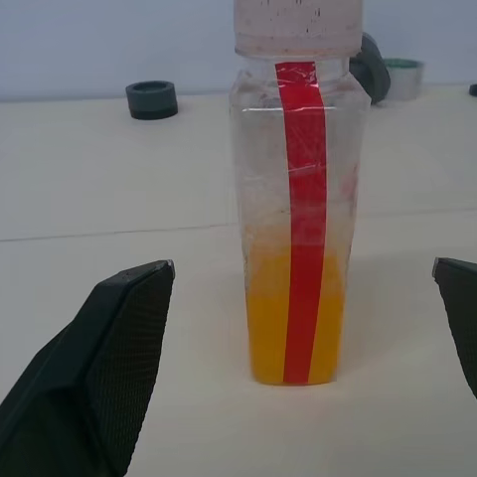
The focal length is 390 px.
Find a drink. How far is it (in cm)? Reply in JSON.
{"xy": [271, 322], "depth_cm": 16.2}
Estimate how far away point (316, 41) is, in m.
0.117
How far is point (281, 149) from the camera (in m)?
0.124
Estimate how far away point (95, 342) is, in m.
0.063
